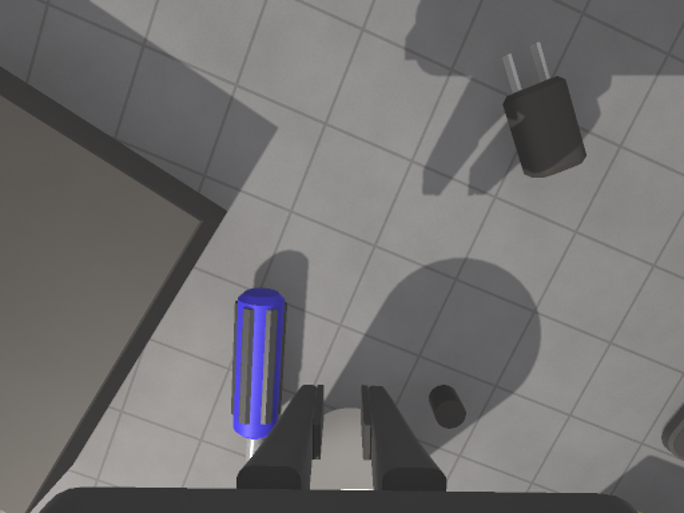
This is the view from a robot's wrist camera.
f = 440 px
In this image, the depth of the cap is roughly 8.5 inches.
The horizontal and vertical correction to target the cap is 2.0 inches right and 1.5 inches down.
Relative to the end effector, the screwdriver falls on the left.
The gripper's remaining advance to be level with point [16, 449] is 1.3 inches.
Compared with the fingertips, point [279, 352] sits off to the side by 1.2 inches left.
